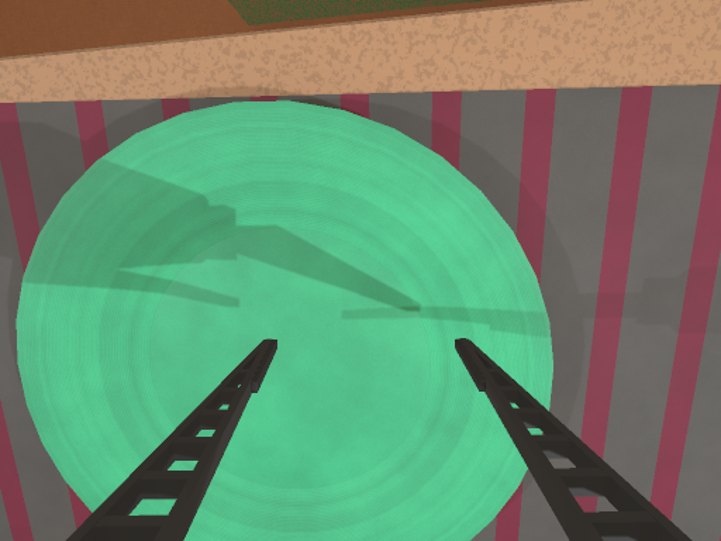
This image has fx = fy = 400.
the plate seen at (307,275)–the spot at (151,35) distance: 1.170 m
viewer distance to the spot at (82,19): 1.051 m
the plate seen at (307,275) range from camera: 0.208 m
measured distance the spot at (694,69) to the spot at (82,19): 1.360 m
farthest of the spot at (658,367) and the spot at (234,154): the spot at (658,367)
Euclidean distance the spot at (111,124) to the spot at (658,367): 0.309 m
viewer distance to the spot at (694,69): 0.184 m
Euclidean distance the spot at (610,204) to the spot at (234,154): 0.182 m
